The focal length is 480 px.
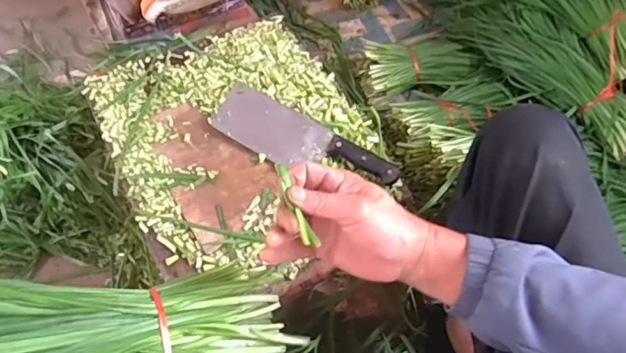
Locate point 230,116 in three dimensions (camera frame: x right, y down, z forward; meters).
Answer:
(-0.125, -0.091, 0.723)

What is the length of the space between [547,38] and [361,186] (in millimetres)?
790

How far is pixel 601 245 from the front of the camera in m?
0.491

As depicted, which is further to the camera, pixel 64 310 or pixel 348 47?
pixel 348 47

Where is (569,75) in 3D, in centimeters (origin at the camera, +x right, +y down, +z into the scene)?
(51.7, -20.4, 95.8)

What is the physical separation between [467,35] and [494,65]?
0.336ft

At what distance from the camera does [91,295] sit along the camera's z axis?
0.419m

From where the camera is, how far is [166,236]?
65.7cm

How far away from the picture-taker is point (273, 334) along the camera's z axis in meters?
0.475

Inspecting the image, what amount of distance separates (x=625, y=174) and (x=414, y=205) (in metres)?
0.413

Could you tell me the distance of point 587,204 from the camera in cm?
49.5

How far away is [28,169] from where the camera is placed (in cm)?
84.8

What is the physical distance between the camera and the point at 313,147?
0.702 m

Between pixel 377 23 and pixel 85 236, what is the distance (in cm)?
85.9

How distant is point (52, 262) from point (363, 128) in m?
0.661

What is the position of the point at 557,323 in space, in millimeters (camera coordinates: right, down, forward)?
(193, 116, 375)

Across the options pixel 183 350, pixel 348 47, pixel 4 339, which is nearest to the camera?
pixel 4 339

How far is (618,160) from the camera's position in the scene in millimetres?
926

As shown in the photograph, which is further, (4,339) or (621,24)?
(621,24)

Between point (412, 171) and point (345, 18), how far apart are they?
0.483 m

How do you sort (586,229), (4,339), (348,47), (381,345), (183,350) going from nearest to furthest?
1. (4,339)
2. (183,350)
3. (586,229)
4. (381,345)
5. (348,47)

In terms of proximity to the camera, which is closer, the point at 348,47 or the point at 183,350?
the point at 183,350

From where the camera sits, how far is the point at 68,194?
0.856m
